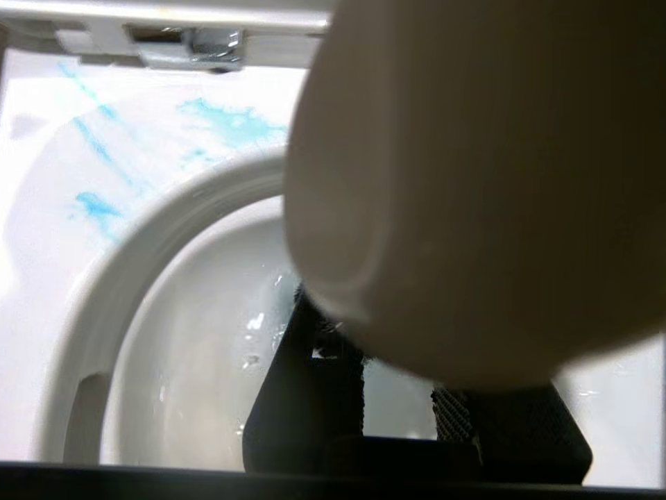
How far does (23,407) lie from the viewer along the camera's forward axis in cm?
23.7

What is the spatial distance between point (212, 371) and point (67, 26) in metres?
0.250

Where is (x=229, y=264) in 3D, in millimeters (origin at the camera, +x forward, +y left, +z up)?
(344, 78, -10)

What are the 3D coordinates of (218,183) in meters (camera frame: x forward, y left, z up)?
(0.272, 0.069, 0.040)

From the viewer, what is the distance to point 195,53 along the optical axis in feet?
0.859

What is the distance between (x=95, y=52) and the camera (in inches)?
10.40

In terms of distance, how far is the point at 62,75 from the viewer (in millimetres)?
273

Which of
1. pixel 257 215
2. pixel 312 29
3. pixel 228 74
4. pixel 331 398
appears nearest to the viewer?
pixel 331 398

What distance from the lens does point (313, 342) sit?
0.298 feet

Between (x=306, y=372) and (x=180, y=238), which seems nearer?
(x=306, y=372)

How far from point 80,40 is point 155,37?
0.043 m

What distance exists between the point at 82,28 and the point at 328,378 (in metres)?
0.257

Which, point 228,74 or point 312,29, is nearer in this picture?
point 312,29

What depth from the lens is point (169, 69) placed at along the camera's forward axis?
271mm

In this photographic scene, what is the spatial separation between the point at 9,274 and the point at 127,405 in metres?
0.113

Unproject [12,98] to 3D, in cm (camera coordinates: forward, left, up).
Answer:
(27.1, 19.0, 9.0)

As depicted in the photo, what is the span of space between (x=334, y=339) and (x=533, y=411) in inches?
1.54

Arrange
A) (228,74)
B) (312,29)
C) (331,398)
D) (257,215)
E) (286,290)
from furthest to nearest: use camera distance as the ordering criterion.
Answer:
(286,290) → (257,215) → (228,74) → (312,29) → (331,398)

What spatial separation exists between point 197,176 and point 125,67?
3.27 inches

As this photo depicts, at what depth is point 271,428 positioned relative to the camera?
2.83 inches

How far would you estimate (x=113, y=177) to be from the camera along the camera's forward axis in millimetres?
260

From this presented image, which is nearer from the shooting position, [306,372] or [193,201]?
[306,372]

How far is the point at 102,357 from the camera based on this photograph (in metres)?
0.280
